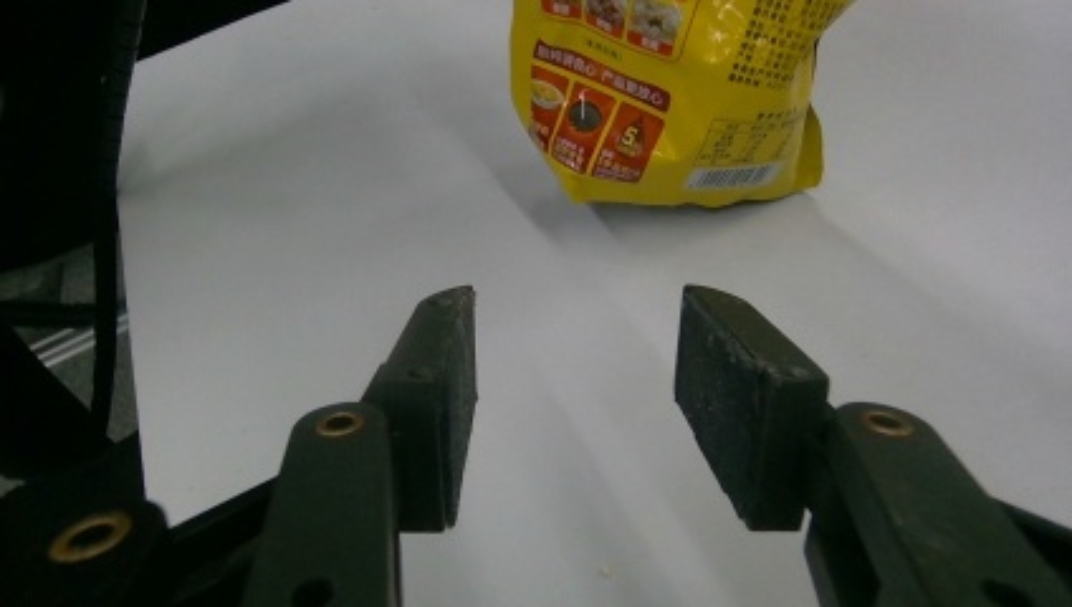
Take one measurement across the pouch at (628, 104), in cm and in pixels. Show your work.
Physical span: about 10.0 cm
Endpoints: (514, 104), (810, 104)
Span in the image = 810 - 514 = 296 px
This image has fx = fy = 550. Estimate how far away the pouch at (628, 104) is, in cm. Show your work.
Depth = focal length * physical span / span in the image = 550 * 10.0 / 296 = 18.6 cm
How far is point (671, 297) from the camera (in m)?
0.197
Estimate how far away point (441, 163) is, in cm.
26.1
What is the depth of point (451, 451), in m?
0.076
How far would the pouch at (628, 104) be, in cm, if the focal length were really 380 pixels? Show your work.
Depth = focal length * physical span / span in the image = 380 * 10.0 / 296 = 12.8 cm
